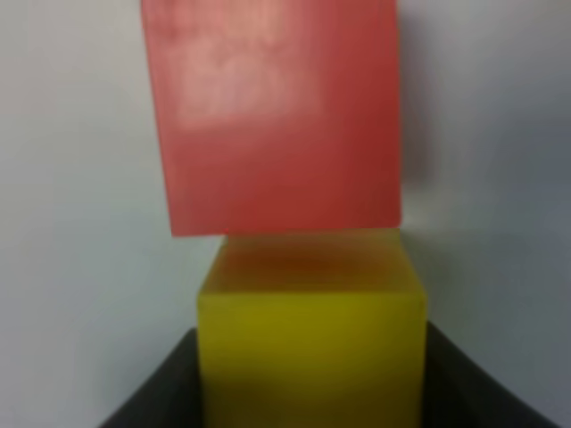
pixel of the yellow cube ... column 311, row 342
